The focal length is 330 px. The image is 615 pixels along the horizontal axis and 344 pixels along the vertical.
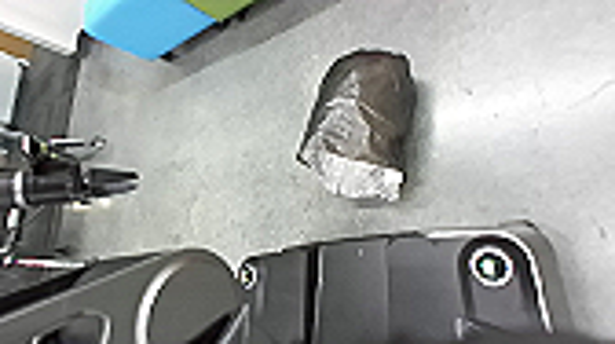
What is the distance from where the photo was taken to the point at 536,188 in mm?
720

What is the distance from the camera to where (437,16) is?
3.036 ft

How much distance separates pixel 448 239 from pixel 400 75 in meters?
0.446

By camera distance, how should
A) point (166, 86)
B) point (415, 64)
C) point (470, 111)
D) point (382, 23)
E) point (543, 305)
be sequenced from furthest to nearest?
point (166, 86)
point (382, 23)
point (415, 64)
point (470, 111)
point (543, 305)

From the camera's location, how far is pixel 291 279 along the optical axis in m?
0.735

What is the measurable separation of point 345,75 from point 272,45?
0.637 metres

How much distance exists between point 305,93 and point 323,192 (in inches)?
14.75

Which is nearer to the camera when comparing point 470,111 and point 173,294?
point 173,294

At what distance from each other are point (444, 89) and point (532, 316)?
601mm

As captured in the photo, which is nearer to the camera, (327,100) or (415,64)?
(327,100)

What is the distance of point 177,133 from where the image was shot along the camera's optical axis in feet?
5.501

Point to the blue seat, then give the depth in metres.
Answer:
(148, 23), 1.462 metres

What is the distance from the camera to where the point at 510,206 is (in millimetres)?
741

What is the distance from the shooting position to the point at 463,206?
798mm

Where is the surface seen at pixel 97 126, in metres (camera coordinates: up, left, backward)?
(0.336, 1.528, -2.406)

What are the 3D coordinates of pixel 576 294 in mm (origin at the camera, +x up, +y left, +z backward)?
(-238, -523, -638)

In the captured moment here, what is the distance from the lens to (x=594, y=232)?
2.110 feet

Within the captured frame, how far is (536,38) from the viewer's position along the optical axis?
77.4 centimetres
